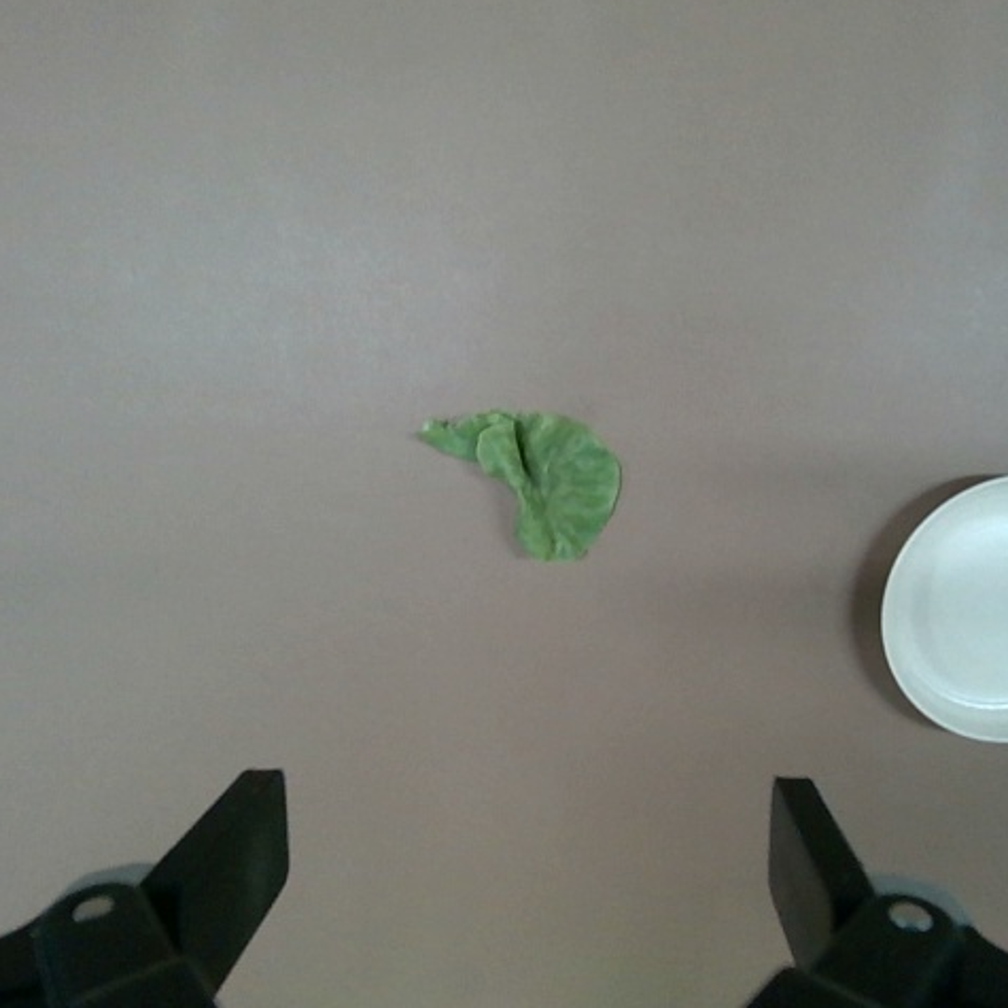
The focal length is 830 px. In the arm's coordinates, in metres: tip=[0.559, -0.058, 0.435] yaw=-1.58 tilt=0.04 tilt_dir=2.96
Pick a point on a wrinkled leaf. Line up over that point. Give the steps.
Wrinkled leaf: at (563, 476)
Spot straight below the gripper: (572, 518)
Gap right in the image ≈ -0.006 m
Gap up in the image ≈ 0.030 m
Image right, in the arm's axes = (cos(yaw), sin(yaw)) = (cos(-1.58), sin(-1.58)) = (-0.009, -1.000)
Image up, in the arm's axes = (-sin(yaw), cos(yaw)) = (1.000, -0.009)
Move = gap right · image right + gap up · image up = -0.006 · (-0.009, -1.000) + 0.030 · (1.000, -0.009) = (0.030, 0.006) m
Target = tip + move = (0.559, -0.058) + (0.030, 0.006) = (0.589, -0.052) m
Length of the move = √(0.030² + 0.006²) = 0.031 m
Lined up already (within 0.02 m)? 0.031 ≥ 0.02, so no
